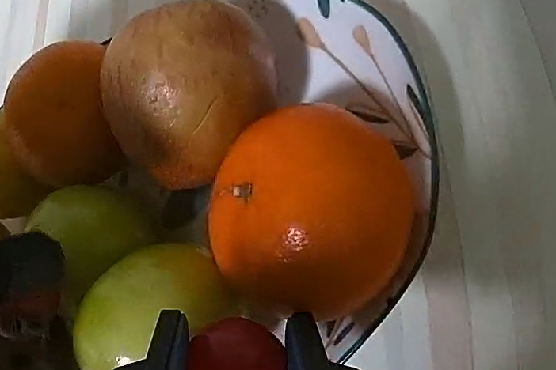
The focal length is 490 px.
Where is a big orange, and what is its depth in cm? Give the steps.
Pixel: (310, 215)
Opposite edges: (280, 309), (343, 110)
Size in pixels = sqrt((343 - 280)^2 + (309 - 110)^2) = 209 px
Real size: about 5.6 cm
Depth = focal length * real size / size in pixels = 490 * 5.6 / 209 = 13.1 cm
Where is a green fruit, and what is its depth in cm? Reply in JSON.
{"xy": [173, 276], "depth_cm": 14.3}
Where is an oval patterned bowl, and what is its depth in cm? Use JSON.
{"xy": [337, 50], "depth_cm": 16.8}
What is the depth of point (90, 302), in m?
0.15
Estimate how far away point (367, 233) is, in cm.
11.9
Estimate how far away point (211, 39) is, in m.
0.14
